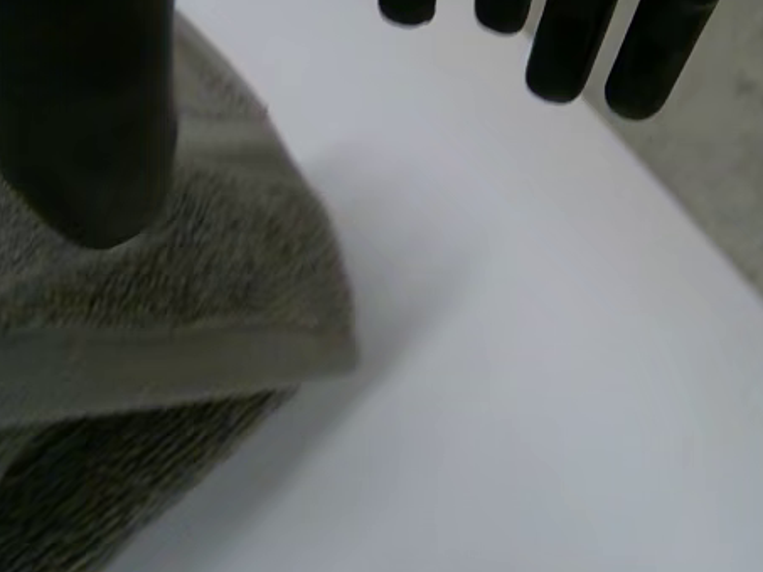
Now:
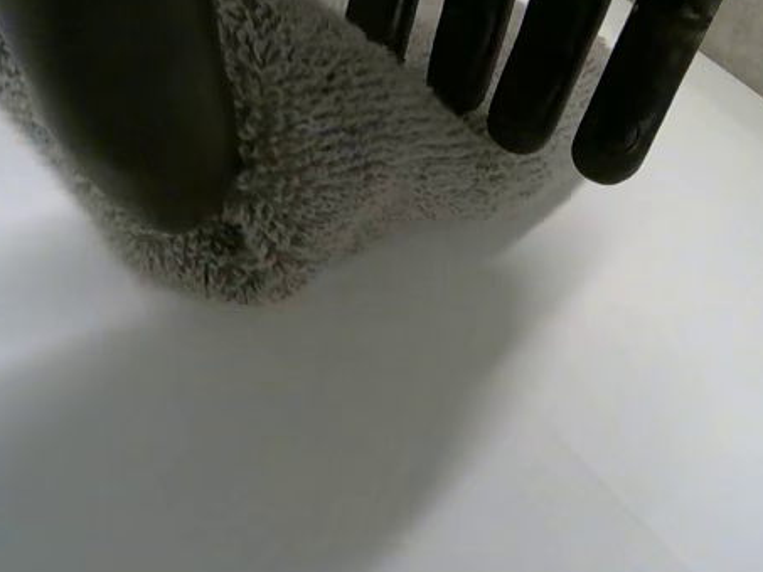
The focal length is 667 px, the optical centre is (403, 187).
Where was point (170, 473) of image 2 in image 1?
out of view
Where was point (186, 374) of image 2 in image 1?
out of view
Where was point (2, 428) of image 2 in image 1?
out of view
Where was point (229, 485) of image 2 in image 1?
out of view
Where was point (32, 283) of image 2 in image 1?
out of view
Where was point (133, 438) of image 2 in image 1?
out of view
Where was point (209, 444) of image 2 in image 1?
out of view
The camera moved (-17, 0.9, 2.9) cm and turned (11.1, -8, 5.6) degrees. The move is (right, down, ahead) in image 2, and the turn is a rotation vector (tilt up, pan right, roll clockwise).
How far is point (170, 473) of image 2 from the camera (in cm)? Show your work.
Same point in image 1: out of view, so can't triangulate
Estimated depth ≈ 21.6 cm
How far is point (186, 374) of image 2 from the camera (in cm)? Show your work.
Same point in image 1: out of view, so can't triangulate
Estimated depth ≈ 23.7 cm
